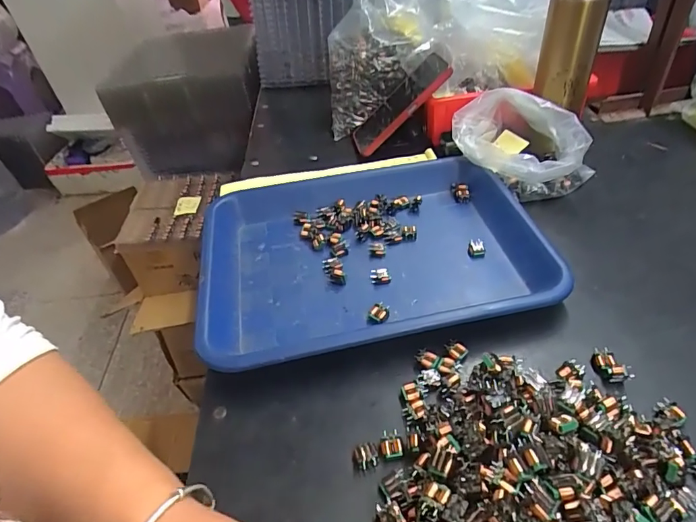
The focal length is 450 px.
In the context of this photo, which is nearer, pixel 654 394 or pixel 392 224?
pixel 654 394

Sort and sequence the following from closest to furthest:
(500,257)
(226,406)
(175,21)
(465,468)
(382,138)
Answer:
(465,468) → (226,406) → (500,257) → (382,138) → (175,21)

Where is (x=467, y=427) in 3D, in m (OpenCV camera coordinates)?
(0.082, 0.114, 0.304)

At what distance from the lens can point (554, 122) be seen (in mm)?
503

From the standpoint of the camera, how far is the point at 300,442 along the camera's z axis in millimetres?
347

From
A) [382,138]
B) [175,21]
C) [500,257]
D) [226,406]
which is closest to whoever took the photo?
[226,406]

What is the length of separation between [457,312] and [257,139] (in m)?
0.466

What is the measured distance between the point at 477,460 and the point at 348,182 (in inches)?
13.99

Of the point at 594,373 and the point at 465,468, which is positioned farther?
the point at 594,373

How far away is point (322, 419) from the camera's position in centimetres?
35.9

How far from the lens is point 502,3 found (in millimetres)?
594

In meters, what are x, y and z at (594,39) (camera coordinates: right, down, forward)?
(0.283, -0.254, 0.502)

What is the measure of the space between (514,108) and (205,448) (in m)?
0.491

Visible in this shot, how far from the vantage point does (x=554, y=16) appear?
19.73 inches

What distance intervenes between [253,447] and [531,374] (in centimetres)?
21.8

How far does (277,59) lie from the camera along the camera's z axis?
33.29 inches

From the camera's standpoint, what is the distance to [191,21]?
2252 mm

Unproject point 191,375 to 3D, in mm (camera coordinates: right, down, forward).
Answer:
(-352, 259, 1042)

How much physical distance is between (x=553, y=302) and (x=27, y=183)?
211.4cm

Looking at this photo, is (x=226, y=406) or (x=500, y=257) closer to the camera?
(x=226, y=406)

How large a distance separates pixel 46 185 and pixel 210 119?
4.332 ft

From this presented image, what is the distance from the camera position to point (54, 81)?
75.36 inches

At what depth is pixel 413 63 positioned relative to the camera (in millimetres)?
633
